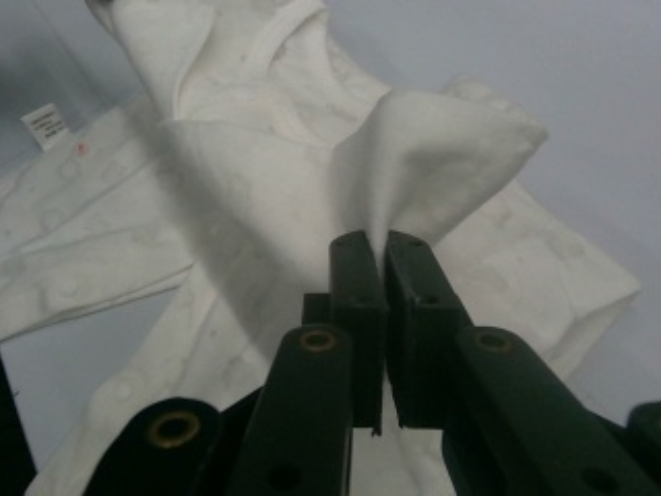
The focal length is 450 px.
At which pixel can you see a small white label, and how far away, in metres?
[48,125], 0.276 metres

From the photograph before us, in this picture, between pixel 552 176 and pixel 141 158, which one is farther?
pixel 141 158

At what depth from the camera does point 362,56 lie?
10.84 inches

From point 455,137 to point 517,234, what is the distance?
0.116 metres

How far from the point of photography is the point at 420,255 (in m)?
0.096

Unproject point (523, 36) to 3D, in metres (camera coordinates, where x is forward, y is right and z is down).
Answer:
(0.260, 0.113, -0.124)

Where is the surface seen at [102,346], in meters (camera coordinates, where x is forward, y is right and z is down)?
(0.212, -0.108, 0.046)

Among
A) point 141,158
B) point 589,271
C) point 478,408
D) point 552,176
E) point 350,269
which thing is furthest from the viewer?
point 141,158

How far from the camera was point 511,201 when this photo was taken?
216 millimetres

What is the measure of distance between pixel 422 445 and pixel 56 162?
25.9 centimetres

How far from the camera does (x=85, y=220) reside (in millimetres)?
247

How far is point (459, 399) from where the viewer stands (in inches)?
2.70

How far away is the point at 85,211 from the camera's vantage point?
25.0 centimetres

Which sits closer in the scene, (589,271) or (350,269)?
(350,269)

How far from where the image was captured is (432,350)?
2.99 inches

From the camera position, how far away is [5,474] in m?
0.214

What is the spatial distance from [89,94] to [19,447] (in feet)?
0.716

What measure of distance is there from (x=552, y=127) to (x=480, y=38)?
75 millimetres
